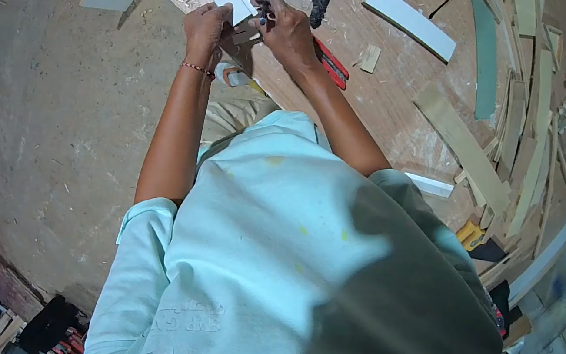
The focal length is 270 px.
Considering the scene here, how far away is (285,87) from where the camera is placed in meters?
0.446

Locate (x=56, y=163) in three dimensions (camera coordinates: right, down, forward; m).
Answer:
(-1.588, -0.063, 1.391)

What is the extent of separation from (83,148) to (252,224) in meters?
1.612

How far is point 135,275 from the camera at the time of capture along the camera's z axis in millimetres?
193

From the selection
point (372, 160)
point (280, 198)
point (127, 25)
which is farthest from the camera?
point (127, 25)

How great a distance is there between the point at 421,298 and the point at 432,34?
0.441 meters

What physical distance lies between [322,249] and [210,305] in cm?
10.3

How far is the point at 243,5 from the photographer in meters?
0.328

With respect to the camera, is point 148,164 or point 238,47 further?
point 238,47

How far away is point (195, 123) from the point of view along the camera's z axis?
0.310 m

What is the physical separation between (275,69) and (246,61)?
0.053 metres

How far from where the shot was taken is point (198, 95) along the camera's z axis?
0.304m

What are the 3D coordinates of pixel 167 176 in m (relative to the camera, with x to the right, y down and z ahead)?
(-0.131, 0.001, 0.284)

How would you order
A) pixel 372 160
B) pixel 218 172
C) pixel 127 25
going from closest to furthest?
pixel 218 172, pixel 372 160, pixel 127 25

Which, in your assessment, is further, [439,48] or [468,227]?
[468,227]

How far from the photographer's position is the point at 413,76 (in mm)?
437

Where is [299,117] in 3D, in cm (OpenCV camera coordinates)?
(2.9, -10.0, 44.5)

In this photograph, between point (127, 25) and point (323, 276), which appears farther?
point (127, 25)

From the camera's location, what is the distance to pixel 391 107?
18.30 inches

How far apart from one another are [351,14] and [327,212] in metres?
0.350

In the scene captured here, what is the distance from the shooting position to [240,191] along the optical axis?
0.868ft

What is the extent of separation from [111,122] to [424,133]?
1443mm

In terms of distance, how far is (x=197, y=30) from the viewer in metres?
0.285
